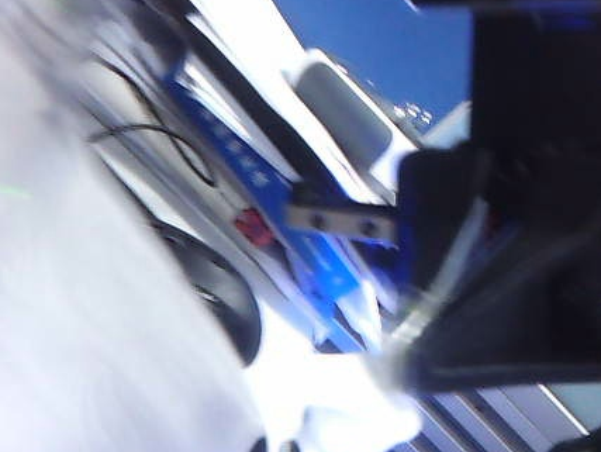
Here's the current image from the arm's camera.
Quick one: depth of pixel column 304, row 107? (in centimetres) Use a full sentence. Pixel column 304, row 107 has a depth from the camera of 51.5 cm.
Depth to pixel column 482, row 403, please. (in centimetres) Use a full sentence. The z-distance from the camera to pixel column 482, row 403 is 88.7 cm.
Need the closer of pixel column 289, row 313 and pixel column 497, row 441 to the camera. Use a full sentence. Comparing pixel column 289, row 313 and pixel column 497, row 441, the smaller distance from the camera belongs to pixel column 289, row 313.
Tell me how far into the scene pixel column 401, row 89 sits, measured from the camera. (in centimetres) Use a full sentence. Pixel column 401, row 89 appears at a camera distance of 71.1 cm.
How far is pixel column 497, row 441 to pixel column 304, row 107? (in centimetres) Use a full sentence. As the crow flies, pixel column 497, row 441 to pixel column 304, row 107 is 62.1 cm.
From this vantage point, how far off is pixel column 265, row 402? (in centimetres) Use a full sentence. From the lens, pixel column 265, row 402 is about 41.7 cm away.
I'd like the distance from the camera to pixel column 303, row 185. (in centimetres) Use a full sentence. Pixel column 303, row 185 appears at a camera distance of 24.0 cm.
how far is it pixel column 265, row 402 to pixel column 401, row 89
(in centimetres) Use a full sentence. A straight line from pixel column 265, row 402 to pixel column 401, row 89 would be 42.0 cm long.
